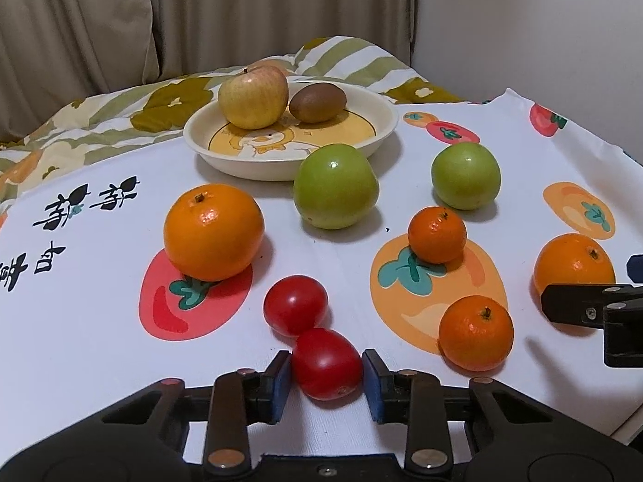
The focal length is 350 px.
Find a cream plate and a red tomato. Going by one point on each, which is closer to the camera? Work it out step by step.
Cream plate: pixel (286, 164), depth ≈ 23.0 cm
Red tomato: pixel (327, 364), depth ≈ 13.7 cm
Depths: 13.7 < 23.0
Answer: red tomato
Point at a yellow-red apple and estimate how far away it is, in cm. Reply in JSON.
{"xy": [252, 97], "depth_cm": 28.6}
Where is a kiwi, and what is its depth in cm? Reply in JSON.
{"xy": [318, 102], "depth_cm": 30.7}
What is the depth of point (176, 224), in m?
0.176
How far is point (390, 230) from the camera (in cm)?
23.2
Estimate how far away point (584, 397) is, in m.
0.146
